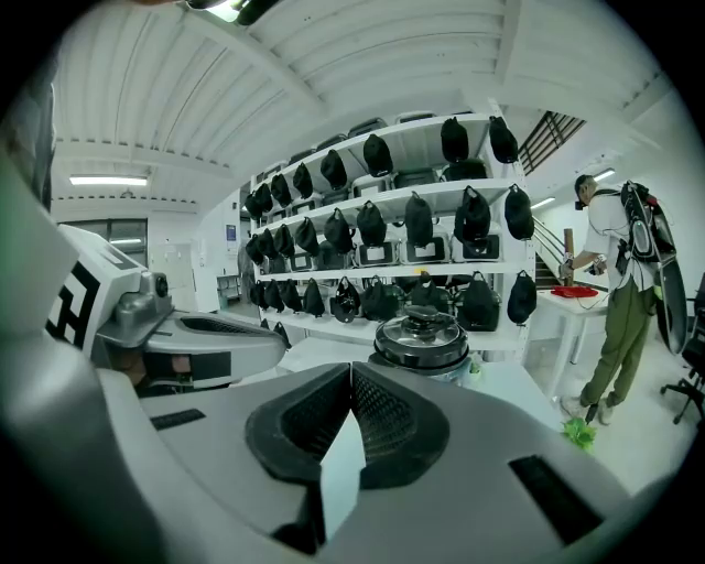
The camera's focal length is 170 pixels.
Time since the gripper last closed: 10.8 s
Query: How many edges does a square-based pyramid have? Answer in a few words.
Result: Eight edges
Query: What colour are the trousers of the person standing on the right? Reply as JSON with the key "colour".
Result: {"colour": "green"}
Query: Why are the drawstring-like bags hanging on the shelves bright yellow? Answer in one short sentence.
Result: The bags hanging on the shelves are black, not bright yellow.
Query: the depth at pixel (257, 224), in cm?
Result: 138 centimeters.
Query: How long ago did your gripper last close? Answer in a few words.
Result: 10.8 s ago
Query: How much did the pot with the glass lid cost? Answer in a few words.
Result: Can't tell from the photo.
